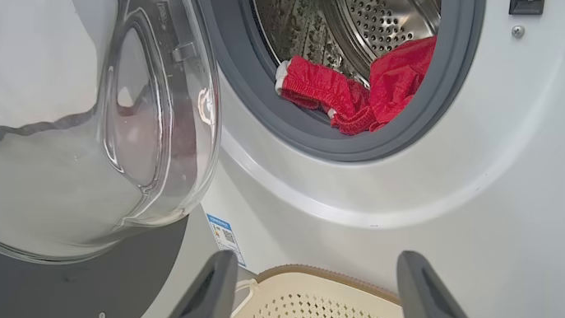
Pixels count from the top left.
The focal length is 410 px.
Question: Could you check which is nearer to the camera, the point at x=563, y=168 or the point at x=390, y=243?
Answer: the point at x=563, y=168

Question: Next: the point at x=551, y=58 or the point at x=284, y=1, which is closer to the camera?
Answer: the point at x=551, y=58

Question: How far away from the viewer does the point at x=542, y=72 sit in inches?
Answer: approx. 10.6 inches

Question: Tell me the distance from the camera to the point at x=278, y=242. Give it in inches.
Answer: approx. 23.0 inches

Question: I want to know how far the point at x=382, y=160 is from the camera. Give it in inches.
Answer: approx. 16.2 inches

